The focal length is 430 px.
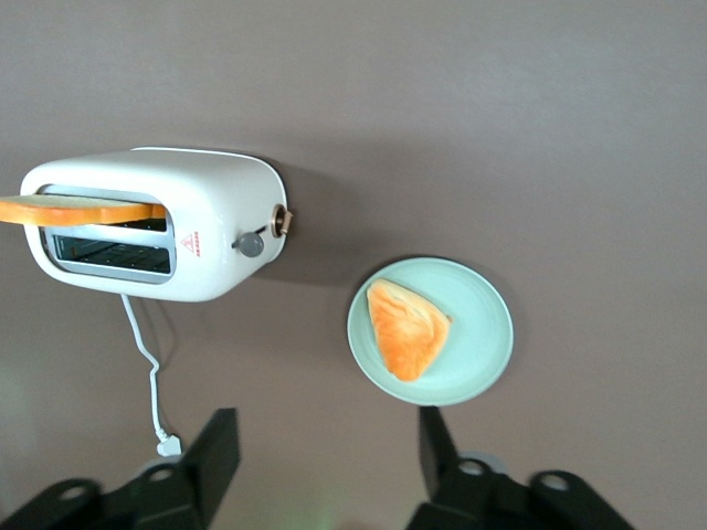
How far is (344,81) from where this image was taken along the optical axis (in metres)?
0.468

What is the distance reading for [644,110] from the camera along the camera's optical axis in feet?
1.377

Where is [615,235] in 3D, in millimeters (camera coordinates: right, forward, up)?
(281, 460, 33)

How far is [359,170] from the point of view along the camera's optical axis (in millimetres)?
495

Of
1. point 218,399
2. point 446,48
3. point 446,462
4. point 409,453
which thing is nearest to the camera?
point 446,462

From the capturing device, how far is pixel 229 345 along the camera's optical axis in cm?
60.8

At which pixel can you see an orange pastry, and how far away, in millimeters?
[405,328], 493 millimeters

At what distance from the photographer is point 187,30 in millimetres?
485

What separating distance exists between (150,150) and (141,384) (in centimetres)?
37.1

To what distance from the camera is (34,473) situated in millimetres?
782

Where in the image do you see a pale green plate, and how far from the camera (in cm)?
[479,341], 52.2 cm

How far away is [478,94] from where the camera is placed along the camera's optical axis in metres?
0.445

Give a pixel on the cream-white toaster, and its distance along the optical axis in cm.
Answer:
(155, 226), 40.2 cm

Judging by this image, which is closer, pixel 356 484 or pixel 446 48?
pixel 446 48

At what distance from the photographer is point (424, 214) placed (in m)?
0.495

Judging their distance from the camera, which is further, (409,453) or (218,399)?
(218,399)

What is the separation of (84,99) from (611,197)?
639 mm

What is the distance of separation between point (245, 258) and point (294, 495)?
1.477 ft

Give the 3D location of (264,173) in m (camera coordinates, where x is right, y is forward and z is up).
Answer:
(-0.104, 0.474, 0.103)

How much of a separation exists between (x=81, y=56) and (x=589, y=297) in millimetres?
675
